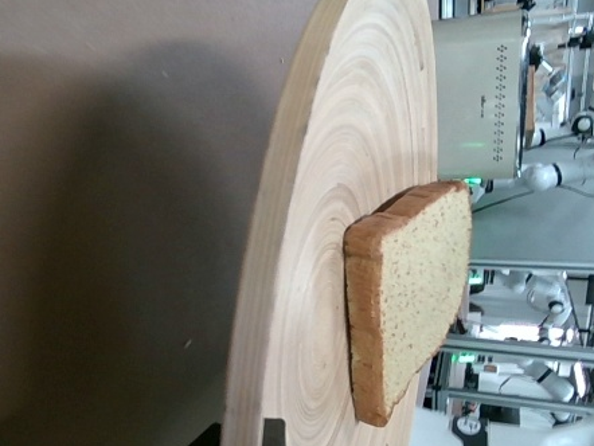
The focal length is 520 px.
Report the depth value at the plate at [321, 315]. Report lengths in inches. 7.7
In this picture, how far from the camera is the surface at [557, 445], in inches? 31.8
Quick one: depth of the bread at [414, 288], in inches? 9.4
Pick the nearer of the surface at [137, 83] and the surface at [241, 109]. surface at [137, 83]
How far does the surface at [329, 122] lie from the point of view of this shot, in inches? 7.1
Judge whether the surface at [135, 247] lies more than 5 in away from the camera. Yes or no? yes
